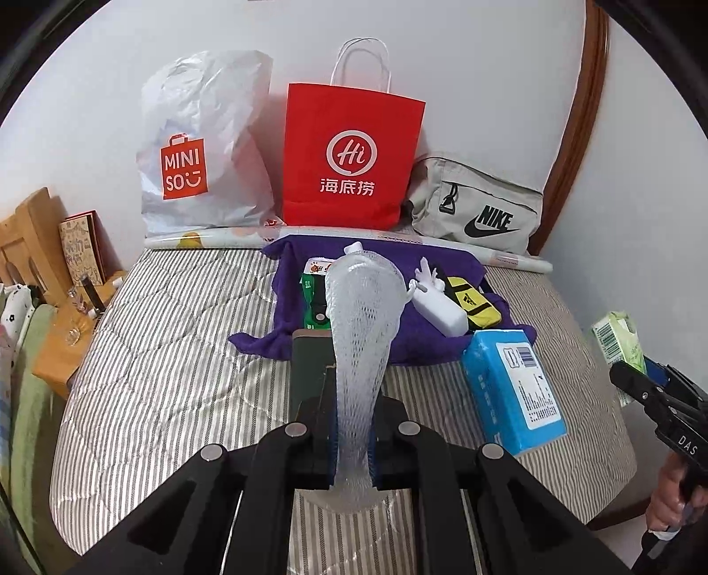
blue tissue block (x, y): x=513, y=389
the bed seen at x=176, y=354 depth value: 28.0 centimeters
